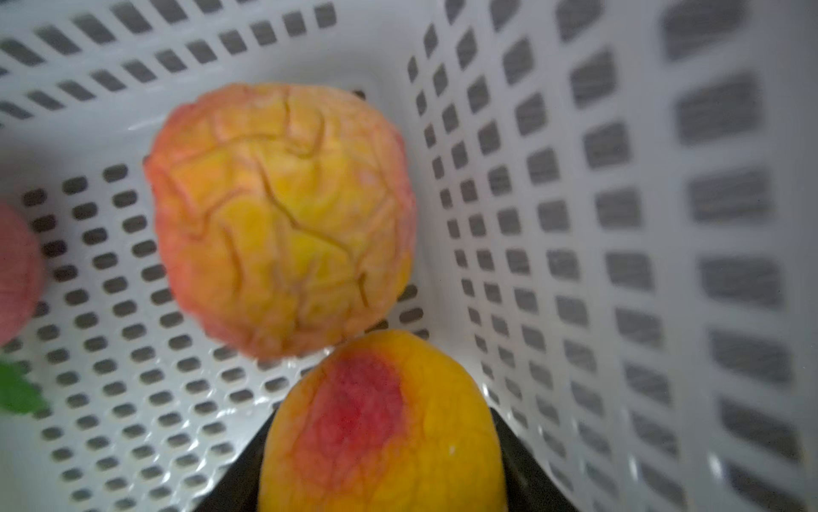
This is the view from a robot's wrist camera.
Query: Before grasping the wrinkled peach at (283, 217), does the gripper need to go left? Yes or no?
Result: Yes
